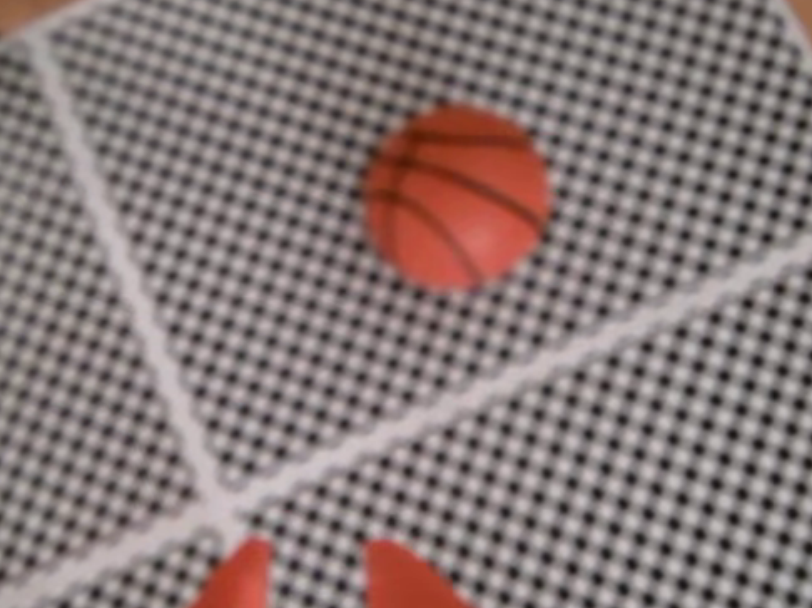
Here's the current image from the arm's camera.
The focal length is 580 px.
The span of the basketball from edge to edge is 55 mm.
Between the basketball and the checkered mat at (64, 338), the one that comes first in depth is the basketball.
